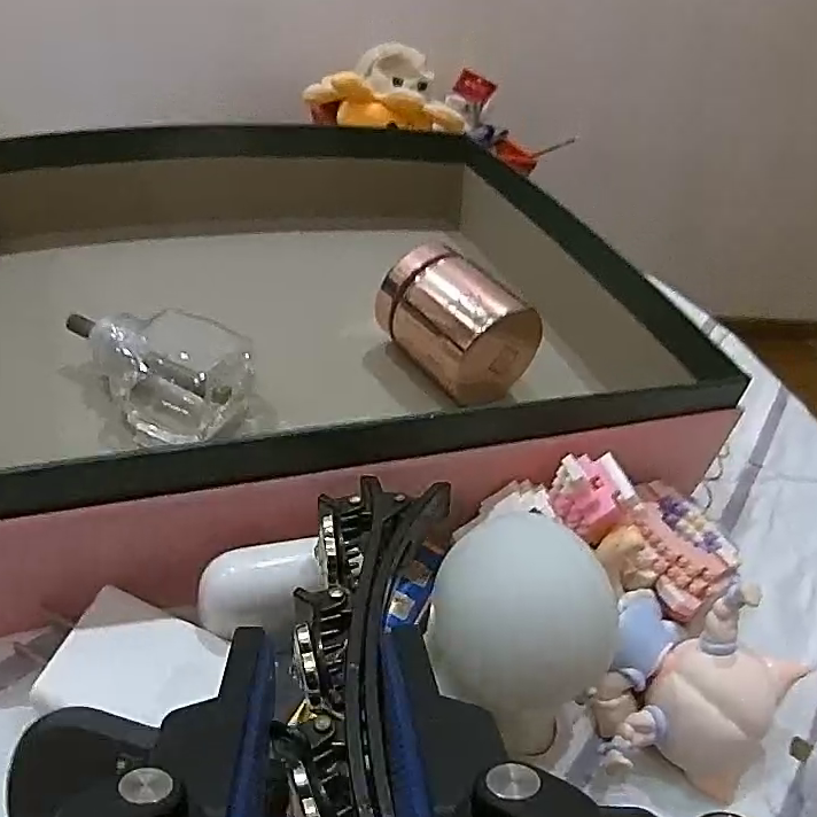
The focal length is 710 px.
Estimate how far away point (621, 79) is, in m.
1.217
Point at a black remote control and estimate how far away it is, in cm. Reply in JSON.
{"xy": [355, 630], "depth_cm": 12.5}
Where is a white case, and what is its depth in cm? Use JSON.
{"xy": [249, 590], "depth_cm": 16.7}
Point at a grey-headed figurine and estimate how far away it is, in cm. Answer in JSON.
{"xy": [519, 617], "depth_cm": 14.0}
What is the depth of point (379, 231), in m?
0.377
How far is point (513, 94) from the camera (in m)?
1.192
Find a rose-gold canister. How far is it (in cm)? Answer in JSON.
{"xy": [457, 319], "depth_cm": 25.1}
